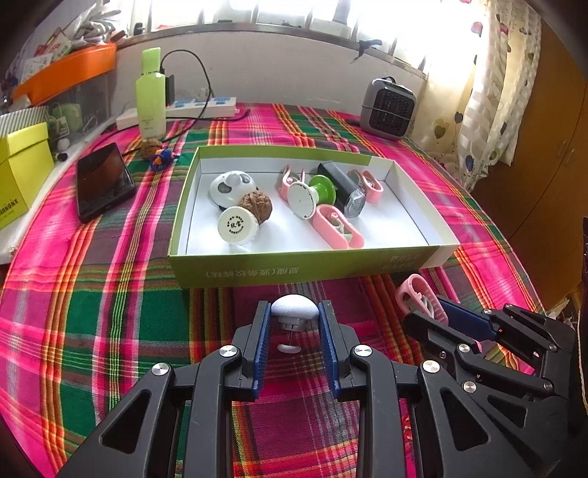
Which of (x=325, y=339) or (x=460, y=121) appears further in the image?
(x=460, y=121)

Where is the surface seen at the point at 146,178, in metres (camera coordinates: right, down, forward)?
(-0.170, -0.083, 0.212)

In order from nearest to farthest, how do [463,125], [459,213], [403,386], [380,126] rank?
[403,386] < [459,213] < [380,126] < [463,125]

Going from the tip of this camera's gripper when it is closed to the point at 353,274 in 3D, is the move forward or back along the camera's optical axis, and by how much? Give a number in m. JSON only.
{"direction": "forward", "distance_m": 0.036}

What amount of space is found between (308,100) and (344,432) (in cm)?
69.3

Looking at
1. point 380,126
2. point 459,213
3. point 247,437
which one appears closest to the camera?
point 247,437

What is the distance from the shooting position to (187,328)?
0.126m

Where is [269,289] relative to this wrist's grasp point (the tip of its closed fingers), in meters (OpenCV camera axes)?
(-0.017, -0.007, 0.024)

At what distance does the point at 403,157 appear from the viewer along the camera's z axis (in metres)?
0.376

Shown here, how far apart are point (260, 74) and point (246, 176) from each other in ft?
1.534

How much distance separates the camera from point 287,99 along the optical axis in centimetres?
52.7

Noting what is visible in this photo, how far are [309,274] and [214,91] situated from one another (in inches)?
22.43

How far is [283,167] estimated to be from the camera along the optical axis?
24.1 centimetres

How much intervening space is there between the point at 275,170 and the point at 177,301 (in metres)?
0.173

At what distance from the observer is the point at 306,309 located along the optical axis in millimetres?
109

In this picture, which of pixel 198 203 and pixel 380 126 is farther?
pixel 380 126

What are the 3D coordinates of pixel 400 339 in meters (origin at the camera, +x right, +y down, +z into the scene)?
(0.078, 0.065, 0.144)

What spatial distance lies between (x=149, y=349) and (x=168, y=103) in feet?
1.437

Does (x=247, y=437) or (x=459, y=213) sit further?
(x=459, y=213)

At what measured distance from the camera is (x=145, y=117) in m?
0.240

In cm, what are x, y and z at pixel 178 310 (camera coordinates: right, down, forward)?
(-7.7, 4.0, 13.2)

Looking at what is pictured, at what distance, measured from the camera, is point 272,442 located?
91mm

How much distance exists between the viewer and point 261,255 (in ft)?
0.416

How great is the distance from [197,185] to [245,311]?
13.9 centimetres

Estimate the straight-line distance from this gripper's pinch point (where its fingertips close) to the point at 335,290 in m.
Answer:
0.045

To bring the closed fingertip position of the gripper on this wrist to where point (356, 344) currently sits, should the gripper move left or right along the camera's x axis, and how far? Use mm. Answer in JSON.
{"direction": "right", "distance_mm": 26}

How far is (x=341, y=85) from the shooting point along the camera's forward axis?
51.7cm
